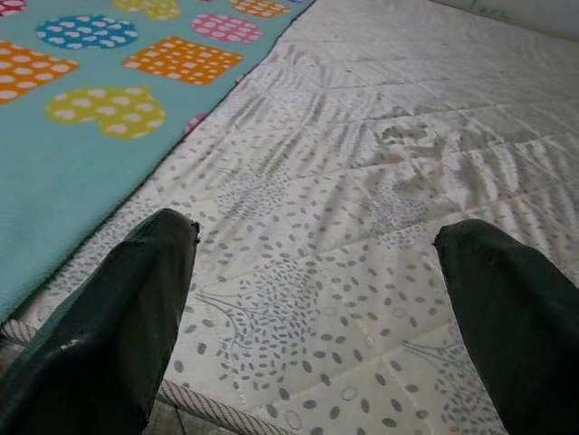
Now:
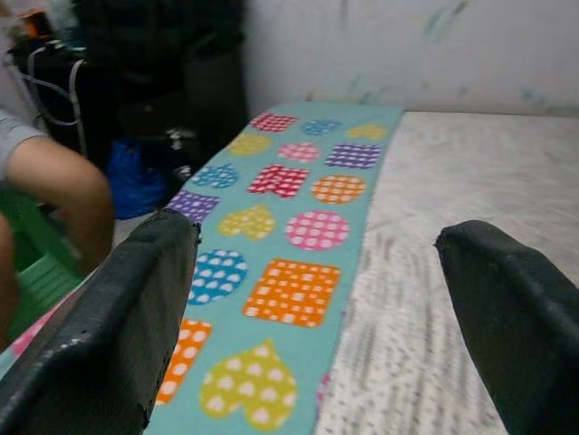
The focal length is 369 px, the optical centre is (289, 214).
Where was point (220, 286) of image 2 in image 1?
[99, 40]
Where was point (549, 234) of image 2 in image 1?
[452, 77]
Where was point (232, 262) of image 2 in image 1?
[120, 27]
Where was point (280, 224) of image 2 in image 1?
[187, 15]
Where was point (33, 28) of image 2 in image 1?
out of view
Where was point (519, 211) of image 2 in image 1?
[431, 60]
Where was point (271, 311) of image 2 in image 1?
[156, 68]
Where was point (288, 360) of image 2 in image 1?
[162, 101]
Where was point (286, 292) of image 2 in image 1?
[177, 59]
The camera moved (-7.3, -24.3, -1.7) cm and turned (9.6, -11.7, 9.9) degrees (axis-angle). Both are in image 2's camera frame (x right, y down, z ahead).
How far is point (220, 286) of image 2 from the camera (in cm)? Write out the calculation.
Match in image 1: (99, 40)
Lens distortion: small
Without the rotation = (99, 40) rotated by (-9.6, 11.7, -9.9) degrees = (175, 145)
Shift in y = 145 − 286 = -141 px
Pixels from centre = 145 − 214 = -69 px
Depth = (focal length × move down − pixels from centre × move ahead) / shift = (369 × (-24.3) − (-69) × (-1.7)) / (-141) = (-8966.7 − 117.3) / (-141) = -9084 / (-141) = 64.4 cm
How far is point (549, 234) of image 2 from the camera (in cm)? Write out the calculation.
Match in image 1: (452, 77)
Lens distortion: small
Without the rotation = (452, 77) rotated by (-9.6, 11.7, -9.9) degrees = (516, 99)
Shift in y = 99 − 234 = -135 px
Pixels from centre = 99 − 214 = -115 px
Depth = (focal length × move down − pixels from centre × move ahead) / shift = (369 × (-24.3) − (-115) × (-1.7)) / (-135) = (-8966.7 − 195.5) / (-135) = -9162.2 / (-135) = 67.9 cm
